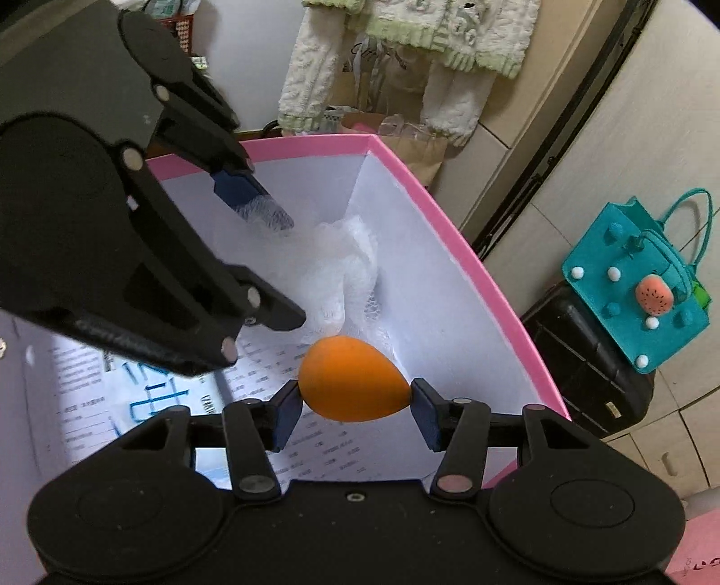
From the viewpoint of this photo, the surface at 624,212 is 0.441 m away.
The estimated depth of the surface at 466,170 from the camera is 0.974 m.
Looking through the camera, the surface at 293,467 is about 0.185 m away.
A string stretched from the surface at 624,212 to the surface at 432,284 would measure 0.539 m.
